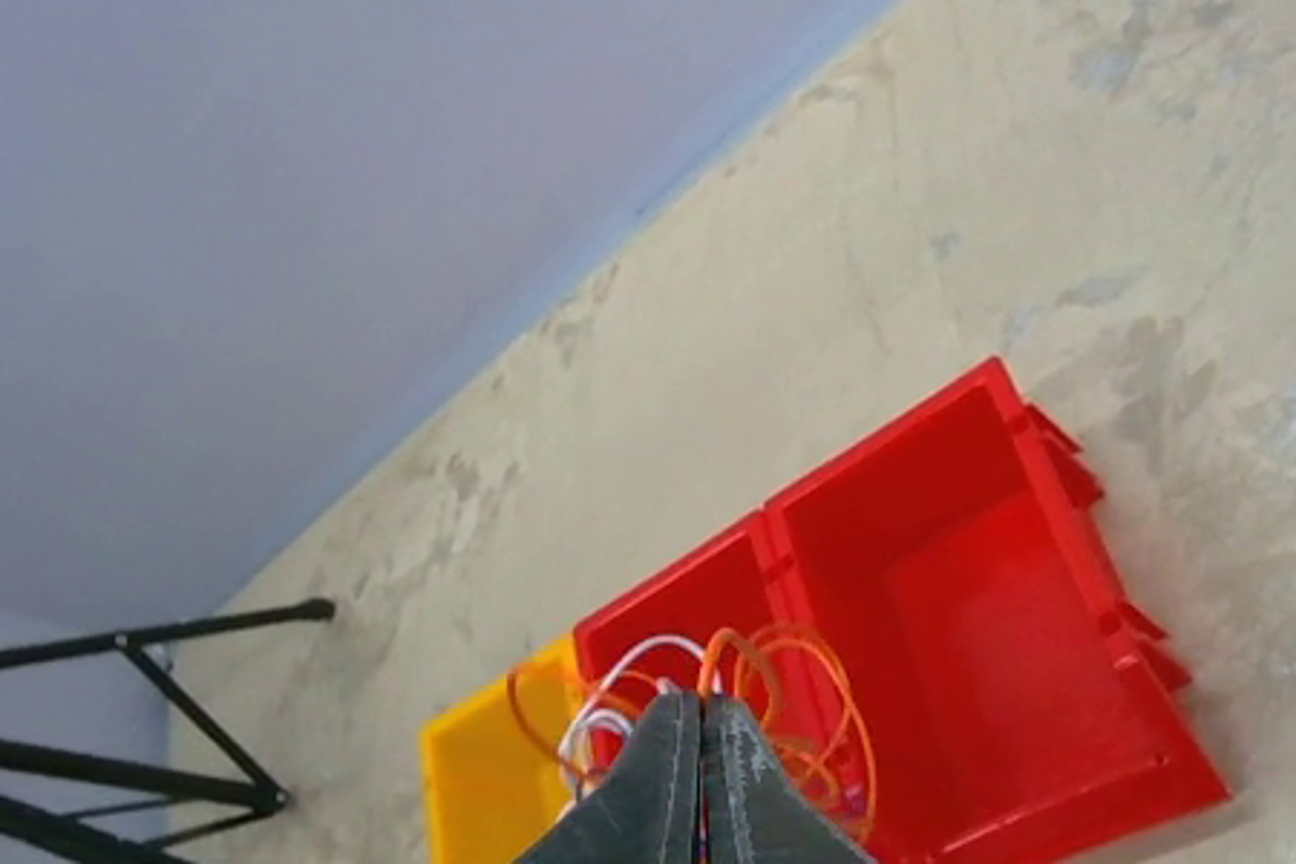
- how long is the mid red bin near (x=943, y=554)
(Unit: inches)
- Probably 7.2 inches.
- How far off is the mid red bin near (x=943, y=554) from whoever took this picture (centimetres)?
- 52.3 centimetres, roughly.
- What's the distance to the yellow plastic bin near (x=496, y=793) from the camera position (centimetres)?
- That's 61.6 centimetres.
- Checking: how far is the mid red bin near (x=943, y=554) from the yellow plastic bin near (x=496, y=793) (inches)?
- approx 10.8 inches
